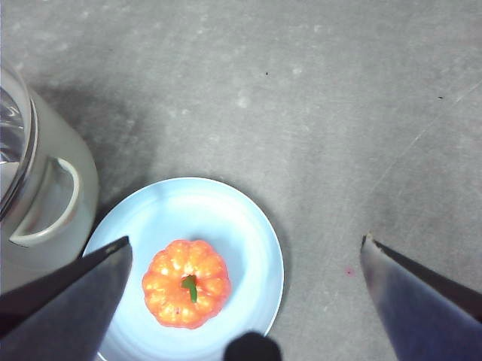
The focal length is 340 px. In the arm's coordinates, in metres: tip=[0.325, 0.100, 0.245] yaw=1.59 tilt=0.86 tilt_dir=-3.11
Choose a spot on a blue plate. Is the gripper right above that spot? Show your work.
Blue plate: at (190, 208)
Spot straight below the gripper: (245, 313)
Offset right in the image ≈ -0.063 m
Offset up in the image ≈ 0.106 m
Image right, in the arm's axes = (cos(yaw), sin(yaw)) = (cos(1.59), sin(1.59)) = (-0.019, 1.000)
Image up, in the arm's axes = (-sin(yaw), cos(yaw)) = (-1.000, -0.019)
Move = offset right · image right + offset up · image up = -0.063 · (-0.019, 1.000) + 0.106 · (-1.000, -0.019) = (-0.105, -0.065) m
Target = tip + move = (0.325, 0.100) + (-0.105, -0.065) = (0.220, 0.035) m
Distance to move = √((-0.105)² + (-0.065)²) = 0.123 m
Lined up (within 0.02 m)? 0.123 ≥ 0.02, so no
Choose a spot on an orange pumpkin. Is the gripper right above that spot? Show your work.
Orange pumpkin: at (186, 285)
Spot straight below the gripper: (245, 313)
Offset right in the image ≈ -0.051 m
Offset up in the image ≈ 0.015 m
Image right, in the arm's axes = (cos(yaw), sin(yaw)) = (cos(1.59), sin(1.59)) = (-0.019, 1.000)
Image up, in the arm's axes = (-sin(yaw), cos(yaw)) = (-1.000, -0.019)
Move = offset right · image right + offset up · image up = -0.051 · (-0.019, 1.000) + 0.015 · (-1.000, -0.019) = (-0.014, -0.051) m
Target = tip + move = (0.325, 0.100) + (-0.014, -0.051) = (0.311, 0.049) m
Distance to move = √((-0.014)² + (-0.051)²) = 0.053 m
Lined up (within 0.02 m)? 0.053 ≥ 0.02, so no
